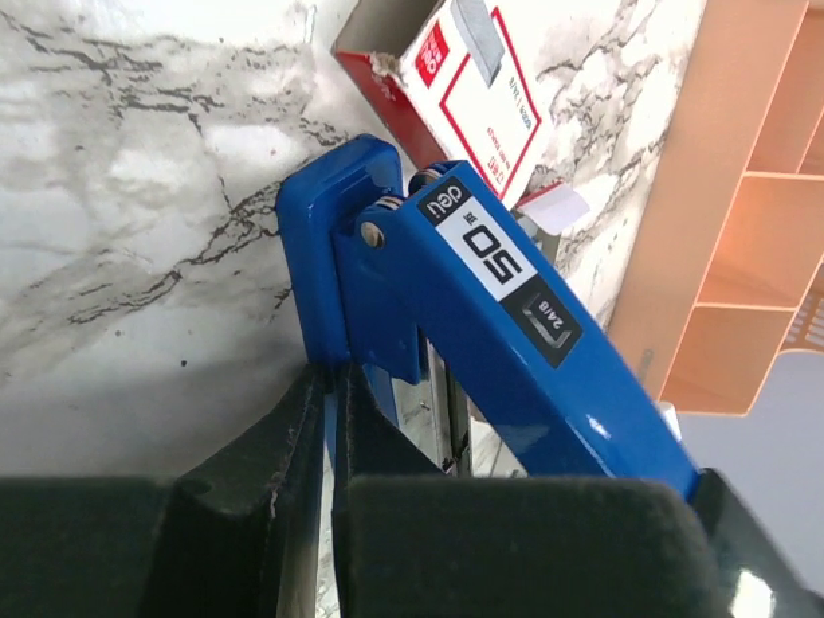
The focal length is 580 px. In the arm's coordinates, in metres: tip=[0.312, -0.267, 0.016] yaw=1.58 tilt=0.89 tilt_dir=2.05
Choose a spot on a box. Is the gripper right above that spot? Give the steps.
Box: at (431, 59)
Where the gripper would land: (316, 367)
Offset right in the picture: about 0.018 m
Offset up in the picture: about 0.075 m
Picture right, in the arm's axes = (cos(yaw), sin(yaw)) = (cos(1.58), sin(1.58)) = (-0.009, 1.000)
Picture up, in the arm's axes = (-sin(yaw), cos(yaw)) = (-1.000, -0.009)
Move = offset right * picture right + offset up * picture up = 0.018 * (-0.009, 1.000) + 0.075 * (-1.000, -0.009) = (-0.075, 0.017) m
Target = tip + move = (0.312, -0.267) + (-0.075, 0.017) = (0.237, -0.250) m
Distance to move = sqrt((-0.075)^2 + 0.017^2) = 0.077 m
Lined up (within 0.02 m)? 0.077 >= 0.02, so no
